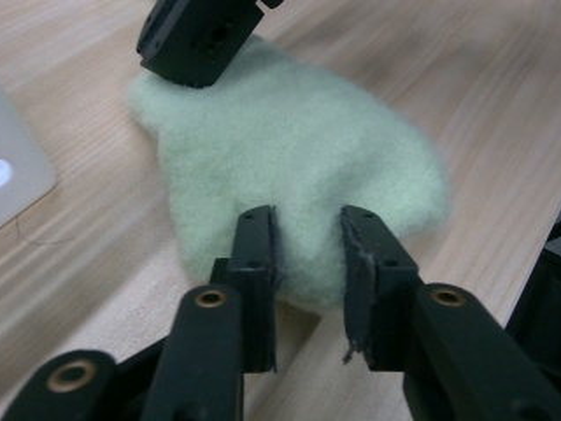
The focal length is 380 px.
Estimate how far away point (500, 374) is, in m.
0.050
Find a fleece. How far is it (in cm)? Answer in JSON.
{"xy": [298, 165], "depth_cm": 10.2}
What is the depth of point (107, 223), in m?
0.122
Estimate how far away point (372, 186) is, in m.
0.100
